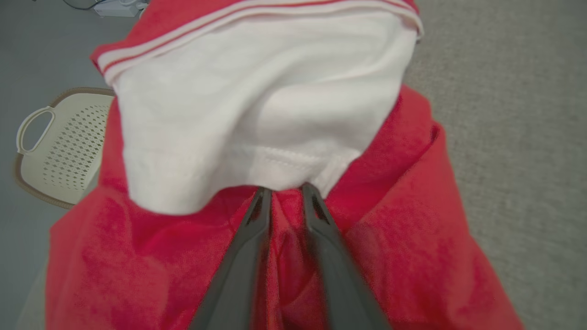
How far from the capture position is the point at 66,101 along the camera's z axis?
0.430 m

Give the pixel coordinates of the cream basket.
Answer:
(64, 151)

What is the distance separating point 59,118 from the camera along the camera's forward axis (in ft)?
1.400
